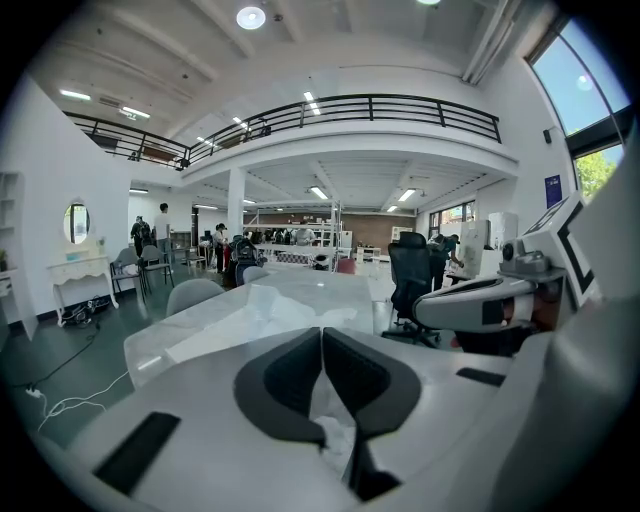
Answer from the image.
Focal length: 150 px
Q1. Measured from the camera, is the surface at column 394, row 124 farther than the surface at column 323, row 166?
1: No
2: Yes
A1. 1

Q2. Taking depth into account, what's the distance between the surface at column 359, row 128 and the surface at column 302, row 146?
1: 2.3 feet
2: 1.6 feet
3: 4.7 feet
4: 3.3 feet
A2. 4

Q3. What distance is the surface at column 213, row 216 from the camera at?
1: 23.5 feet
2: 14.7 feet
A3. 2

